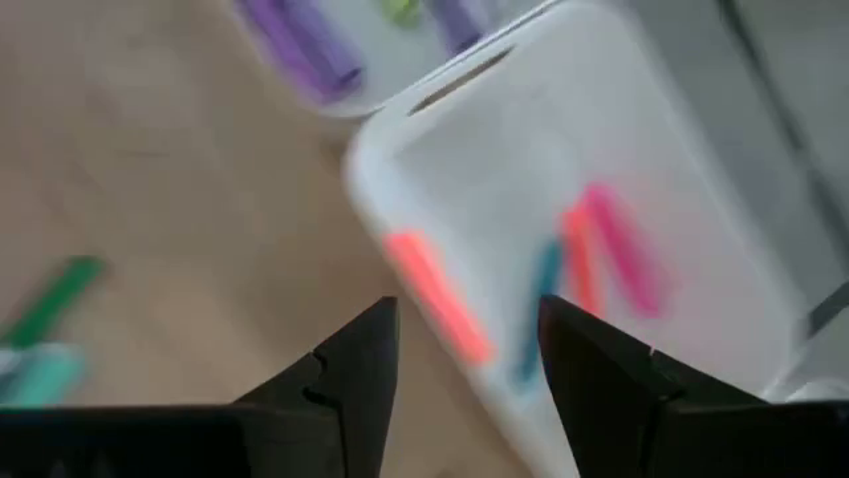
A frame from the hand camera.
(1) Trimming a strip off just one side edge, which side, left or right, would you crop to cut out the purple marker at column 313, row 53 but keep the green marker at column 60, row 294?
Solution: right
(2) After rotating the picture a whole turn, is the green marker at column 60, row 294 on the left or right of the purple marker at column 313, row 53?
Solution: left
